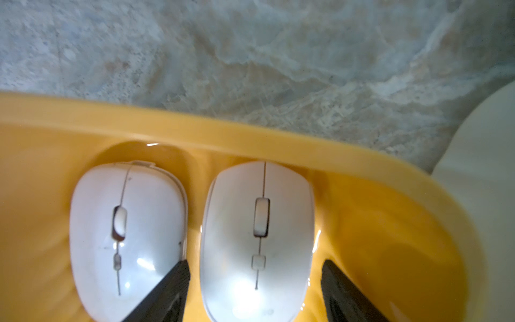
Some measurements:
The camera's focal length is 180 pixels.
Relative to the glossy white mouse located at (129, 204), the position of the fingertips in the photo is lower.
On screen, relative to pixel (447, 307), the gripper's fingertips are higher.
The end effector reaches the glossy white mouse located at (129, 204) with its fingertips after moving 2.4 inches to the left, 1.3 inches up and 0.3 inches forward.
